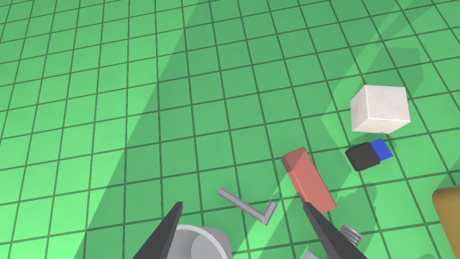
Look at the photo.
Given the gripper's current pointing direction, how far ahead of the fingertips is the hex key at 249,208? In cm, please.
8.5
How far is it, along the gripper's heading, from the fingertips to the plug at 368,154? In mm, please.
102
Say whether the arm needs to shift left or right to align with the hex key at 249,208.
right
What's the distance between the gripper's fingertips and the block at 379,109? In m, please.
0.189
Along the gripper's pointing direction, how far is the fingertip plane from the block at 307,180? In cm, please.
7.8
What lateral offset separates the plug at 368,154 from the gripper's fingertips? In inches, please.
5.9 to the right
